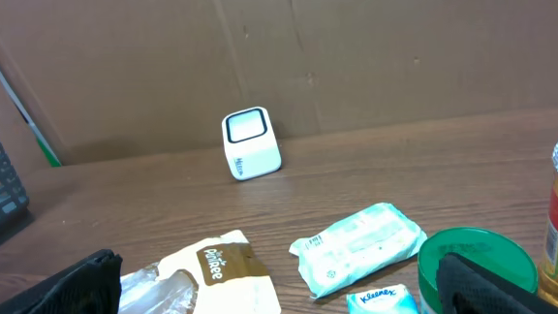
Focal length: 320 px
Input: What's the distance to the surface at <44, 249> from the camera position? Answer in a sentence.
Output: The distance between the lens and the surface at <44, 249> is 523 mm.
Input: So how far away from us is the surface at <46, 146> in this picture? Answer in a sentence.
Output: The camera sees the surface at <46, 146> at a depth of 952 mm.
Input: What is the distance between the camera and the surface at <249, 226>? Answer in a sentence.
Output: Along the camera's viewing axis, the surface at <249, 226> is 429 mm out.
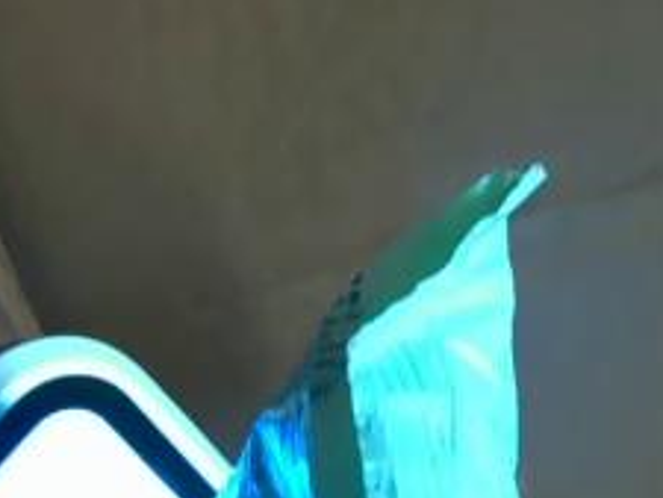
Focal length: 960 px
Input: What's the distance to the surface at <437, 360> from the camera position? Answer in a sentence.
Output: The distance between the lens and the surface at <437, 360> is 87 mm.
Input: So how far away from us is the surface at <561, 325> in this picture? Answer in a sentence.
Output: The camera sees the surface at <561, 325> at a depth of 218 mm.
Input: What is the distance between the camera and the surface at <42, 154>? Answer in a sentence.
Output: Along the camera's viewing axis, the surface at <42, 154> is 286 mm out.
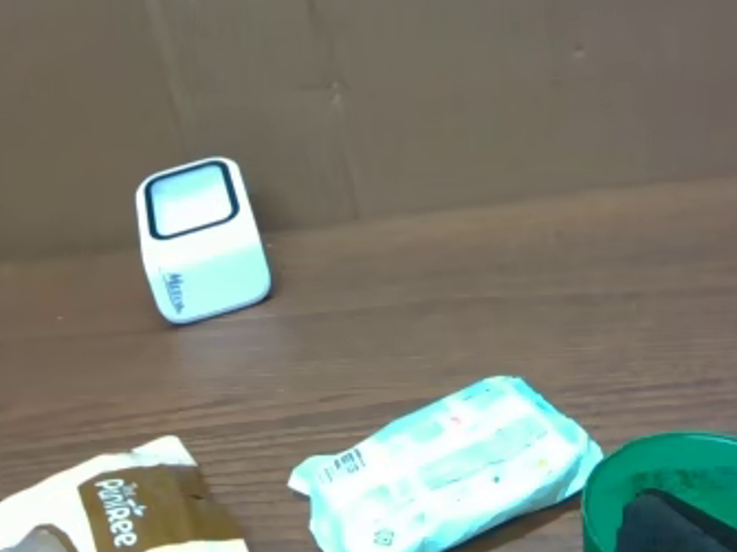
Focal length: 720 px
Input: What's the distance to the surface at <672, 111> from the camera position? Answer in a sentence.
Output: The distance between the lens and the surface at <672, 111> is 562 mm.
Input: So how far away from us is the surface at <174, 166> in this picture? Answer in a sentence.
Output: The camera sees the surface at <174, 166> at a depth of 657 mm.
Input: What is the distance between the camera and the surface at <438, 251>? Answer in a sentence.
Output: Along the camera's viewing axis, the surface at <438, 251> is 562 mm out.
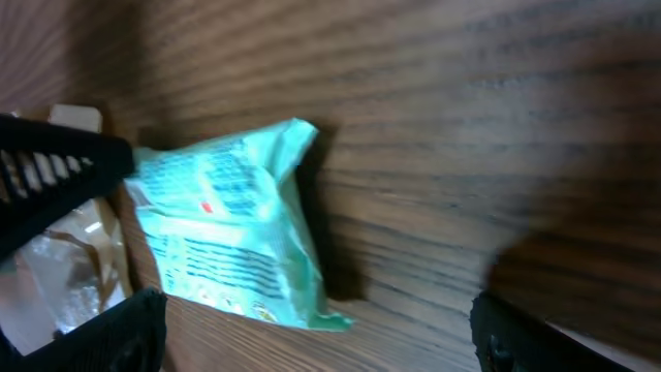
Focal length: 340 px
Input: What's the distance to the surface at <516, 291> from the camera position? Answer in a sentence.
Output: The distance between the lens and the surface at <516, 291> is 95 mm.
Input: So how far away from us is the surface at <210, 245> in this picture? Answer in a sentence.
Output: The camera sees the surface at <210, 245> at a depth of 132 mm.
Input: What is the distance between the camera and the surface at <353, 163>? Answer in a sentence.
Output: Along the camera's viewing axis, the surface at <353, 163> is 113 mm out.
